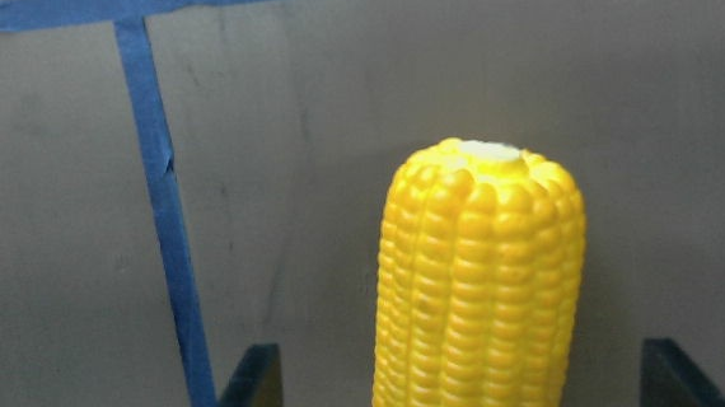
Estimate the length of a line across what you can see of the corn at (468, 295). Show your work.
True size ~ 4.8 cm
Opposite edges: (377, 291), (576, 300)
Size in pixels = sqrt((576 - 377)**2 + (300 - 291)**2) = 199 px
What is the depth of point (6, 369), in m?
0.210
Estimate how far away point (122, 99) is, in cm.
18.1
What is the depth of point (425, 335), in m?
0.132
